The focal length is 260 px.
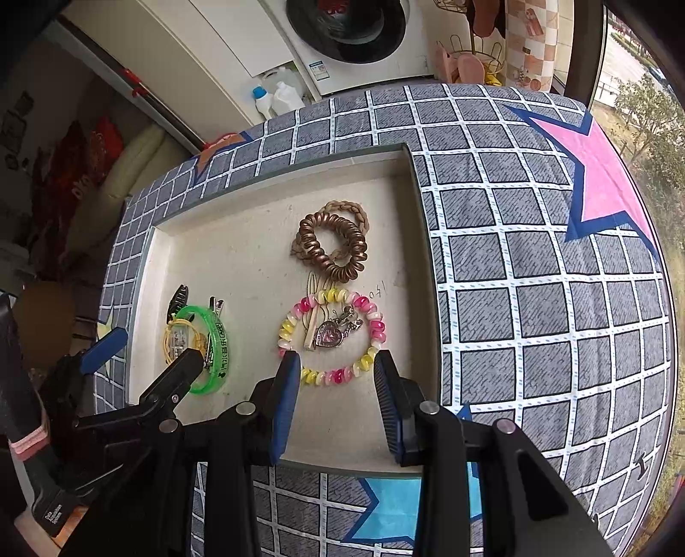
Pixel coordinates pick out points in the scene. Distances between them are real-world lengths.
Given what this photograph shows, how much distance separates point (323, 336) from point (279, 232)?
98mm

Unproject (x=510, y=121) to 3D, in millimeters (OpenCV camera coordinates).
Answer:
(165, -162, 168)

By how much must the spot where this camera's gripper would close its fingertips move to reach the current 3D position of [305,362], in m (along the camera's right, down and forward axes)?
(-0.022, 0.011, 0.046)

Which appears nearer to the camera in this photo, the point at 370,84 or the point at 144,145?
the point at 144,145

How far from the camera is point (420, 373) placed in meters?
0.148

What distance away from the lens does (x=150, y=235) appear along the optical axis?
9.85 inches

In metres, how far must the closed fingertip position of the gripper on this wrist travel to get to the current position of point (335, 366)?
0.040

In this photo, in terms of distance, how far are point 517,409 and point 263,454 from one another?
14.7cm

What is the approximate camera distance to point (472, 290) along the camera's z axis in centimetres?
15.3

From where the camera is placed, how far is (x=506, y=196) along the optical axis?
0.520ft

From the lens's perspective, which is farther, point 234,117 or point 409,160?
point 234,117

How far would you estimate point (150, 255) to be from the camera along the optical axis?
250 mm

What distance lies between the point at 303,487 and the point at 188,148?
140.1 cm

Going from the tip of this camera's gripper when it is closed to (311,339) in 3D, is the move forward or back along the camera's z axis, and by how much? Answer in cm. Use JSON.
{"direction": "forward", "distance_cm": 4.4}

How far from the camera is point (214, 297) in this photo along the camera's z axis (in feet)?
0.702

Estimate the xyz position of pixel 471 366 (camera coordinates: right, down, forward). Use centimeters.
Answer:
(8.3, 4.5, 14.1)

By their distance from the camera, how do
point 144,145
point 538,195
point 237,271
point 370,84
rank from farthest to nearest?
1. point 370,84
2. point 144,145
3. point 237,271
4. point 538,195

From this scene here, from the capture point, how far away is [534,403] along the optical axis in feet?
0.390

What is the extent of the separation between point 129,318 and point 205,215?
0.627ft

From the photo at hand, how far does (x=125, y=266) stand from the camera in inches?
12.68

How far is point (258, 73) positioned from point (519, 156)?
4.332 feet

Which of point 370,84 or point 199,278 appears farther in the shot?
point 370,84

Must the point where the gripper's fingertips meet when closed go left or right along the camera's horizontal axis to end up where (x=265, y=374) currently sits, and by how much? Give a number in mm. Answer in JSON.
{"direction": "left", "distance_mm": 53}

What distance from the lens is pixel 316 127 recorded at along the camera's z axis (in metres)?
0.240

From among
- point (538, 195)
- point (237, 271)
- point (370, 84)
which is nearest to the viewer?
point (538, 195)

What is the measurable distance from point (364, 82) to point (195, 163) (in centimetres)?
109.6

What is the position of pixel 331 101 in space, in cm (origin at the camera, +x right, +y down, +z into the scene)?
(-0.4, -21.6, 24.2)
